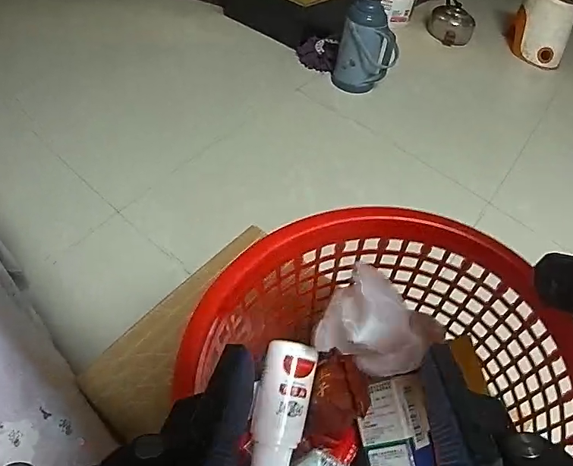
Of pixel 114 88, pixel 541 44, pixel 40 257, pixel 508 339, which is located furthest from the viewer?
pixel 541 44

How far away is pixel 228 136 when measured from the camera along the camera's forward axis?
4.877ft

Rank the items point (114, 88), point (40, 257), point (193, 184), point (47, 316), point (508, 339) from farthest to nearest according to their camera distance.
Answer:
point (114, 88)
point (193, 184)
point (40, 257)
point (47, 316)
point (508, 339)

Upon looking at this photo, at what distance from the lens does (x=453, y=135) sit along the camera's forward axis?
159.5cm

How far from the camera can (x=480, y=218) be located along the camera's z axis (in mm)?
1347

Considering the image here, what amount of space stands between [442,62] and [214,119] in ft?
3.582

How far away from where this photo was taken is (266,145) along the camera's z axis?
1473 millimetres

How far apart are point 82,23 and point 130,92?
742 millimetres

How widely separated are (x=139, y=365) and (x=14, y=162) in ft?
4.302

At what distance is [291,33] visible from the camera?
1843 mm

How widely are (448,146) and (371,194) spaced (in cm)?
40.8

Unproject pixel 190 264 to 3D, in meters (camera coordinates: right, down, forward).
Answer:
(-0.247, 0.079, 1.173)

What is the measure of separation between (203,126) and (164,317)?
1.204 metres

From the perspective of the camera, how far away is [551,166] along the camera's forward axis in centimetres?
154.7

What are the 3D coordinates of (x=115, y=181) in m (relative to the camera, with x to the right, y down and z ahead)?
(-0.515, -0.154, 1.332)

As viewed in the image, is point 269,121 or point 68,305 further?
point 269,121

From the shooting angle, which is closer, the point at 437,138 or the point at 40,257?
the point at 40,257

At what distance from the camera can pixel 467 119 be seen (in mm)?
1669

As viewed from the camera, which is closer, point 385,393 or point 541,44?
point 385,393

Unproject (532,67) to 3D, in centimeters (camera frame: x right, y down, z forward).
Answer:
(123.9, -86.2, 204.3)

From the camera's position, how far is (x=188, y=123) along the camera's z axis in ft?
4.971

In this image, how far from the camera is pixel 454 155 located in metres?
1.522

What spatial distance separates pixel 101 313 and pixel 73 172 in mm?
514
